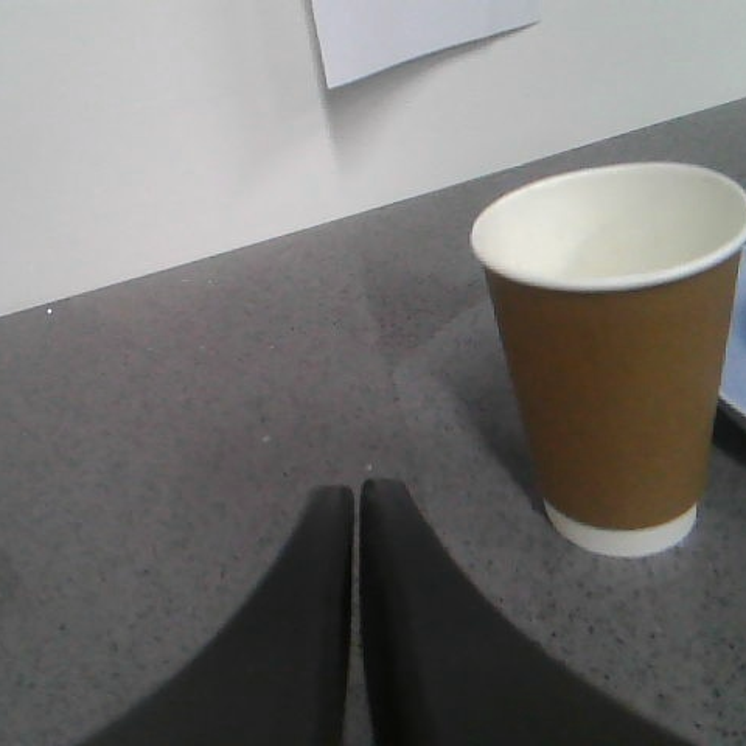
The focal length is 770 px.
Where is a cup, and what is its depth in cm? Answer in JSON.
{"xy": [611, 260], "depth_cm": 30.2}
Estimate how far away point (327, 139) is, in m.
0.619
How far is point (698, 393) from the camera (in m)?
0.252
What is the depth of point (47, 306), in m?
0.602
